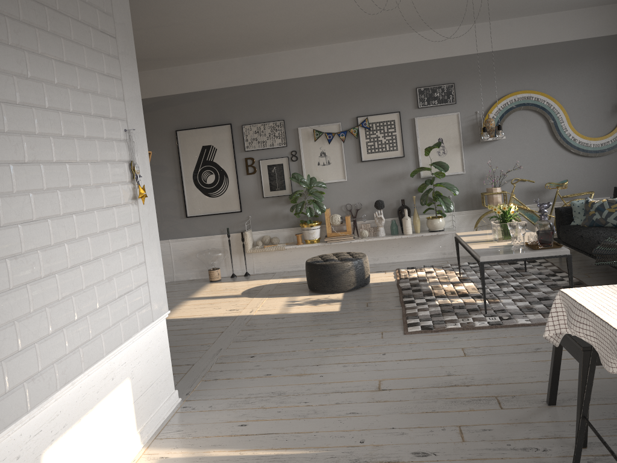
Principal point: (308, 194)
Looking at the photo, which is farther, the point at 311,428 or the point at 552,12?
the point at 552,12

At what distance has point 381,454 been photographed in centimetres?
256

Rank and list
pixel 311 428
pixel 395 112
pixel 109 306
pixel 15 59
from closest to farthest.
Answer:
pixel 15 59 < pixel 109 306 < pixel 311 428 < pixel 395 112

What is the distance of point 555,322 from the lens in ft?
7.32

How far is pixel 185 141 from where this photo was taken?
24.5 ft

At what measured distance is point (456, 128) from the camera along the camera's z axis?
6.99 metres

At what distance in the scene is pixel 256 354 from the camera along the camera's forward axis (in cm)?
416

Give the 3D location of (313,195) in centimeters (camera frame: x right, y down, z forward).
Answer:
(7, 0, 694)

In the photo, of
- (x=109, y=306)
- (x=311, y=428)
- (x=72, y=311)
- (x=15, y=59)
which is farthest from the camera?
(x=311, y=428)

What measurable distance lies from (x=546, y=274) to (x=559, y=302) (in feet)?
11.9

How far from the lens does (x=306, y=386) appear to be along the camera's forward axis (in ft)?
11.4

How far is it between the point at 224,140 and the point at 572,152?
4589mm

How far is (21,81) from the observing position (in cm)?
220

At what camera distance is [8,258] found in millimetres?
2028

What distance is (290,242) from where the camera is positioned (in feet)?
24.3

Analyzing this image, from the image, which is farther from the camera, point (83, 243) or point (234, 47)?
point (234, 47)

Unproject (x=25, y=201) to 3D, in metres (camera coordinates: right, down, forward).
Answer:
(-1.14, 0.03, 2.15)

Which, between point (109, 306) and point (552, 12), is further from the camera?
point (552, 12)

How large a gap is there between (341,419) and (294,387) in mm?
561

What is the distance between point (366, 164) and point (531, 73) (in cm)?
240

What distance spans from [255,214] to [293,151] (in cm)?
104

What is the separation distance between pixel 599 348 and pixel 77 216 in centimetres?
224

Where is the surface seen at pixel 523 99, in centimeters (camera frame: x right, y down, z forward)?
(276, -123, 684)
